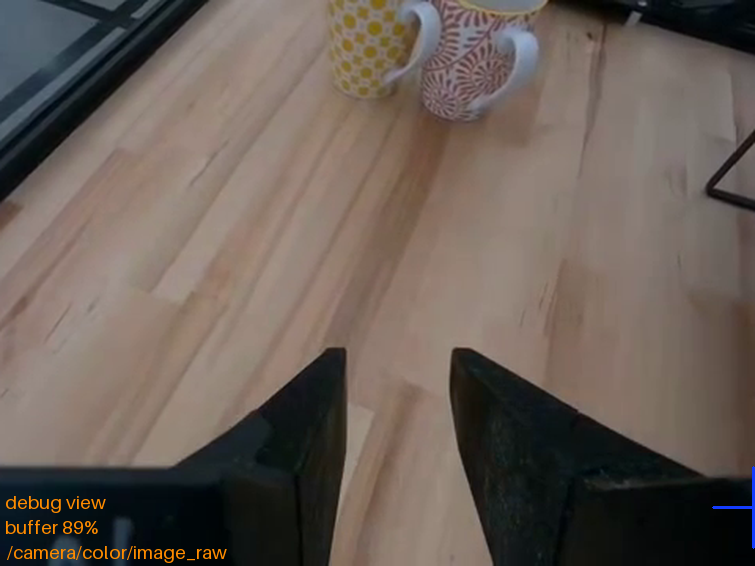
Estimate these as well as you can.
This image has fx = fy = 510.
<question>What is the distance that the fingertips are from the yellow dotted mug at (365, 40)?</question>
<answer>approximately 36.1 cm</answer>
